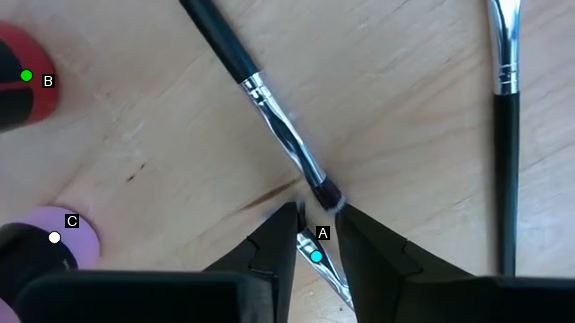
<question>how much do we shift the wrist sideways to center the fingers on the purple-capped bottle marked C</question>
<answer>Roughly 96 millimeters to the left for the purple-capped bottle marked C.</answer>
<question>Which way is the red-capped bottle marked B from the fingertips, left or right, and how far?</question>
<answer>Best guess: 86 millimeters to the left.</answer>
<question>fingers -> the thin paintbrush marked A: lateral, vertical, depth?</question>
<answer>I'd say 0 millimeters to the left, 14 millimeters down and 6 millimeters back.</answer>
